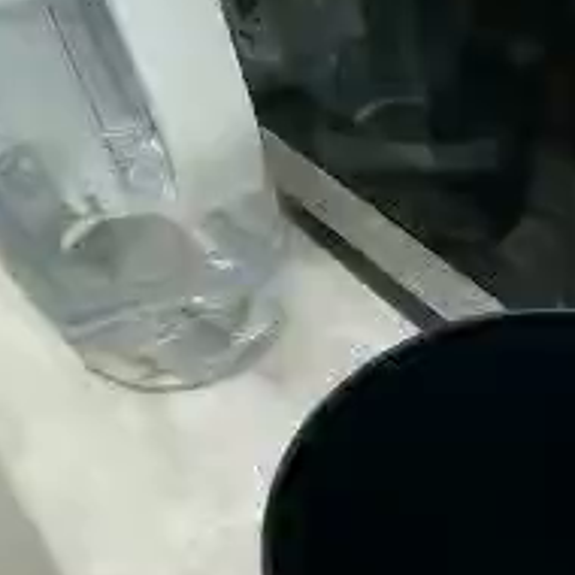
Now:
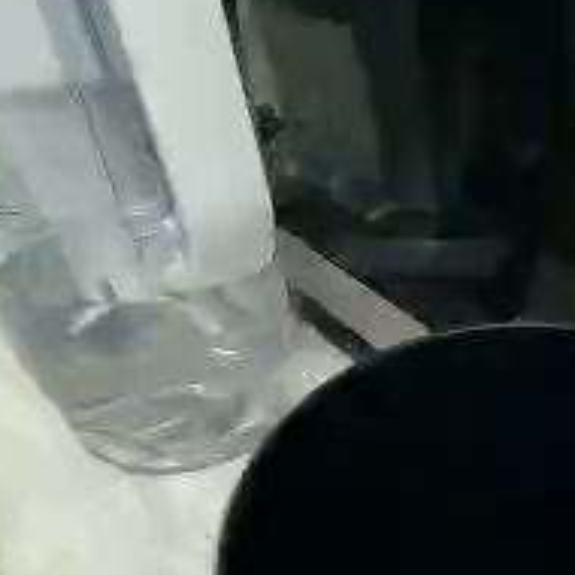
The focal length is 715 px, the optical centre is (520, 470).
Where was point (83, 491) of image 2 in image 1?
[89, 410]
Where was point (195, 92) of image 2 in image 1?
[172, 11]
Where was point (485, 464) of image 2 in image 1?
[483, 426]
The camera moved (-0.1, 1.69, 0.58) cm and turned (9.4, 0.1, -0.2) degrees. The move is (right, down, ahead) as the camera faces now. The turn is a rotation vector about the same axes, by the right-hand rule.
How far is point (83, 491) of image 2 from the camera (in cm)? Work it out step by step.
Same point in image 1: (89, 410)
Lens distortion: small
Corrected for the turn = (89, 410) rotated by (-9.4, -0.1, 0.2) degrees = (87, 526)
Shift in y = 526 - 491 = 35 px
Pixels from centre = 526 - 470 = 56 px
Depth = (focal length × move down - pixels from centre × move ahead) / shift = (715 × 1.69 - 56 × 0.58) / 35 = (1208.35 - 32.48) / 35 = 1175.87 / 35 = 33.6 cm
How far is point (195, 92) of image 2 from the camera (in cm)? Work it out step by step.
Same point in image 1: (172, 11)
Lens distortion: small
Corrected for the turn = (172, 11) rotated by (-9.4, -0.1, 0.2) degrees = (201, 161)
Shift in y = 161 - 92 = 69 px
Pixels from centre = 161 - 470 = -309 px
Depth = (focal length × move down - pixels from centre × move ahead) / shift = (715 × 1.69 - (-309) × 0.58) / 69 = (1208.35 - (-179.22)) / 69 = 1387.57 / 69 = 20.1 cm
